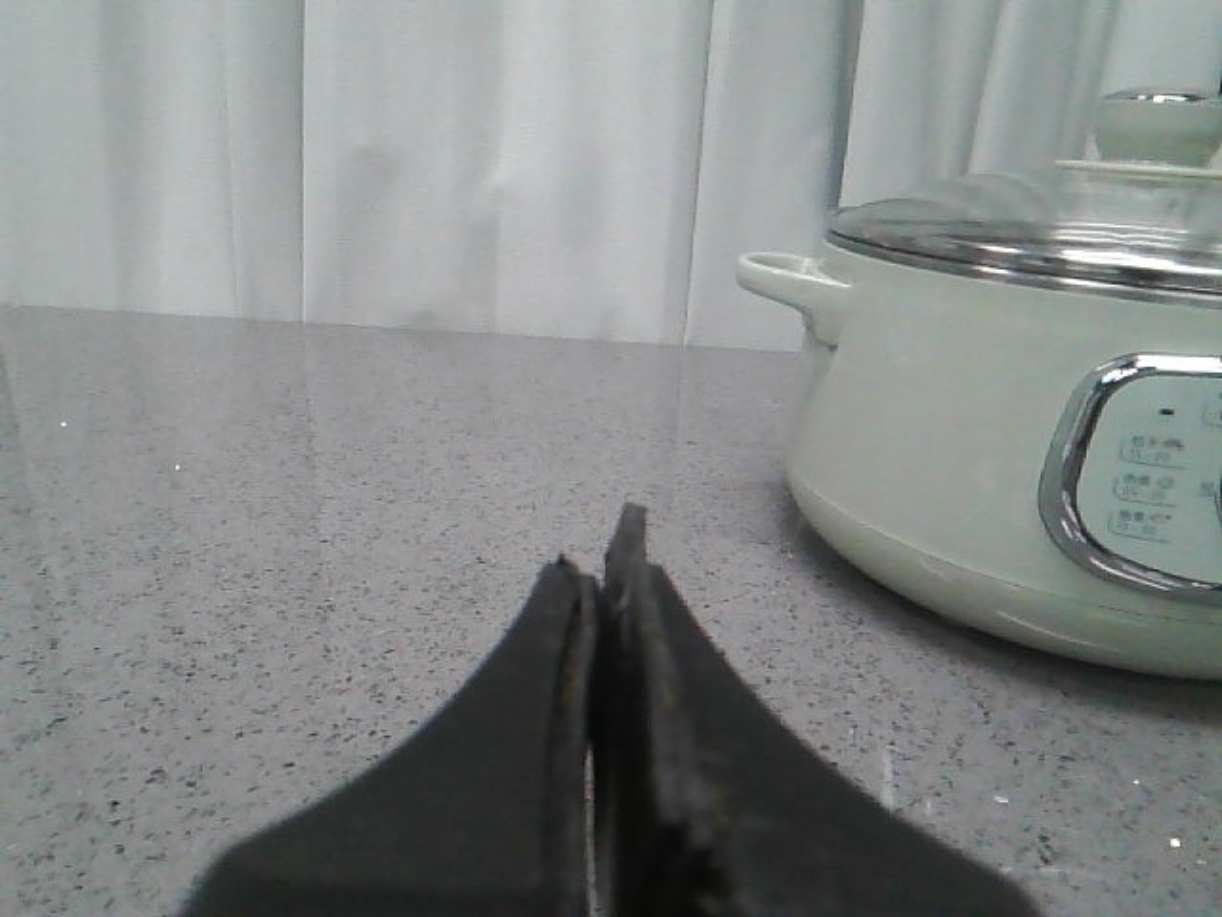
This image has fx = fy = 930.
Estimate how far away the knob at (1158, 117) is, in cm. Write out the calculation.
Real span ≈ 2.4 cm
Edges: (1155, 161), (1161, 93)
Span in the image = √((1161 − 1155)² + (161 − 93)²) = 68 px
Distance = focal length × real span ÷ span in the image = 930 × 2.4 ÷ 68 = 32.8 cm
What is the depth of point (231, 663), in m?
0.302
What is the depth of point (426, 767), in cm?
7.1
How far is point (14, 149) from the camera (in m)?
0.731
